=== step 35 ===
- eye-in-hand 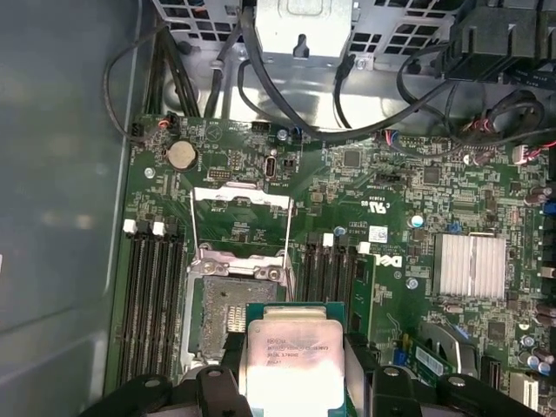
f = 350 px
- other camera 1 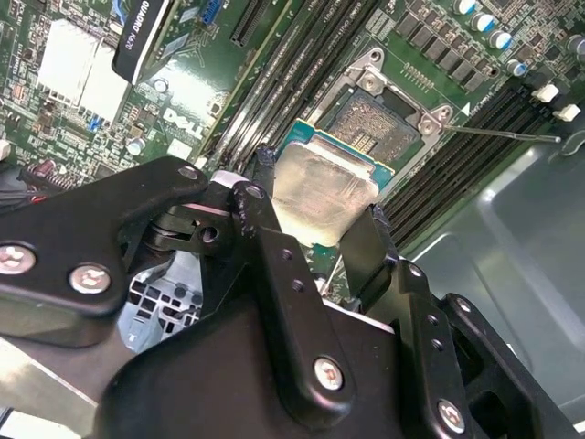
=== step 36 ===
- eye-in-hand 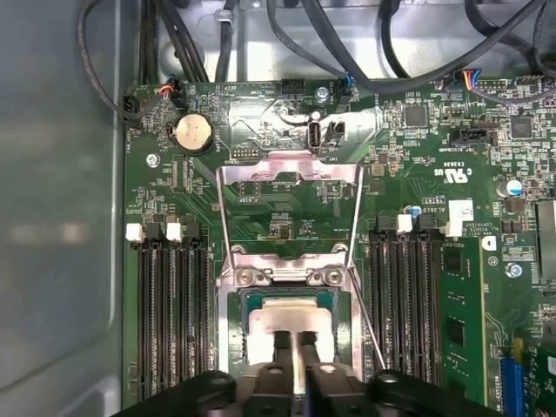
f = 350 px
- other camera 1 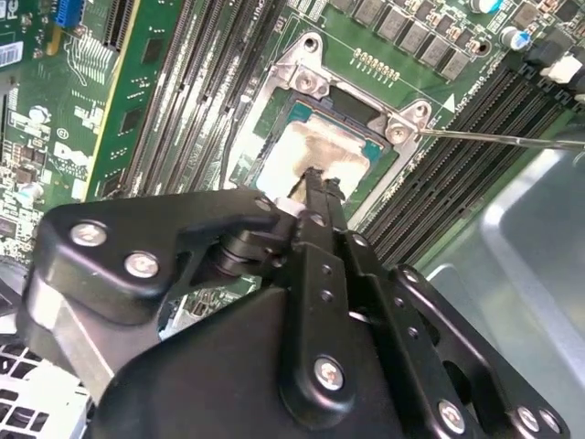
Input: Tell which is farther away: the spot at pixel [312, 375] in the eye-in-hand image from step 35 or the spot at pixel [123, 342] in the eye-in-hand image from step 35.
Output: the spot at pixel [123, 342] in the eye-in-hand image from step 35
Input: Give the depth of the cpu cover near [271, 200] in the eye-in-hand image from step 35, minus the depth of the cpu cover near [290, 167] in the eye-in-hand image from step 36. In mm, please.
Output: 67 millimeters
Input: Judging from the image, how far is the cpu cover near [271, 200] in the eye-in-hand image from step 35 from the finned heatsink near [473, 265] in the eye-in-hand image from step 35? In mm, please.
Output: around 146 millimeters
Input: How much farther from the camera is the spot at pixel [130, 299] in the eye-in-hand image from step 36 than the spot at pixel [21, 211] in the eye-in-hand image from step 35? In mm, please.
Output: 27 millimeters
